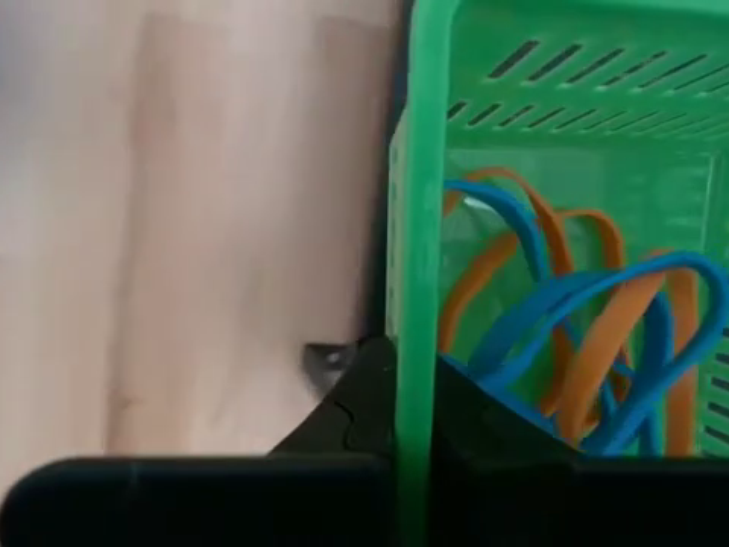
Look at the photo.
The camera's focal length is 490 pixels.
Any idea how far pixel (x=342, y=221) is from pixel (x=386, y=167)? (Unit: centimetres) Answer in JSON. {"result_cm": 4.2}
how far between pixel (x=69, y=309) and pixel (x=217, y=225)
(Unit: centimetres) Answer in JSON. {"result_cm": 9.0}
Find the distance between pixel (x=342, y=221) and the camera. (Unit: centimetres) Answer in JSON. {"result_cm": 29.1}
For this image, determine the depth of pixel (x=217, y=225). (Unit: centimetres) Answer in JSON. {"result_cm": 27.3}
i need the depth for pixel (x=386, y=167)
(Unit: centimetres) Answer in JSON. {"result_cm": 29.7}
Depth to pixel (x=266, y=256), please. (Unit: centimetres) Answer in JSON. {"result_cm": 28.1}
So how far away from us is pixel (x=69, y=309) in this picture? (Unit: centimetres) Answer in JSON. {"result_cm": 25.5}
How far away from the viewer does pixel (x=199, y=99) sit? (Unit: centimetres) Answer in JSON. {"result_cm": 26.8}
